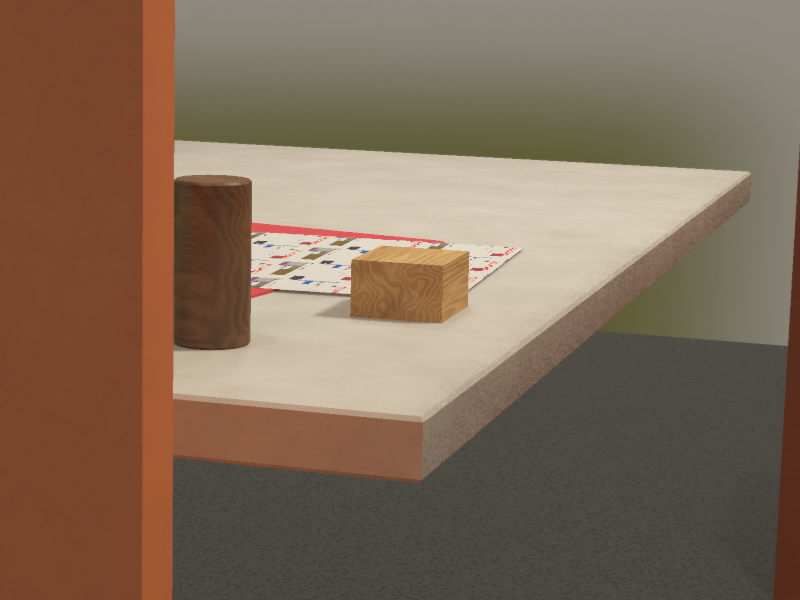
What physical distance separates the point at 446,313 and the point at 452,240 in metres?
0.291

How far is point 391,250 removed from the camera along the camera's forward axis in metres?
1.070

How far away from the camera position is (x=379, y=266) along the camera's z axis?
103.2 cm

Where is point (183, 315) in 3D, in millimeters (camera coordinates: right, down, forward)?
(-102, 7, 946)

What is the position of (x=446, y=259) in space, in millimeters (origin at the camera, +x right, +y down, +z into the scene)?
(24, -21, 1044)

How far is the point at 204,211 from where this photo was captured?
3.062 feet

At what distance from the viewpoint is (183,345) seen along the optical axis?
94.9 centimetres

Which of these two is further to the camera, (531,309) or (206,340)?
(531,309)

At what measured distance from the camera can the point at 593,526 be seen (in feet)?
12.247

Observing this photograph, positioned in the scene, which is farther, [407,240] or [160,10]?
[407,240]

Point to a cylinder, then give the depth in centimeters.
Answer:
(212, 261), 93.7 centimeters

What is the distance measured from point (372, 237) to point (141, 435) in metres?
0.797

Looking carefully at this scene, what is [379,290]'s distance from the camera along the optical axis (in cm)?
103.4

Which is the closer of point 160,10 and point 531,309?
point 160,10

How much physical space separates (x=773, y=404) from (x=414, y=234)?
11.707 ft

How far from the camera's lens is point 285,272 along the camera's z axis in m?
1.165

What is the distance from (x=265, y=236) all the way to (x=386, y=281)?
0.288m

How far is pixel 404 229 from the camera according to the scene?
4.496 ft
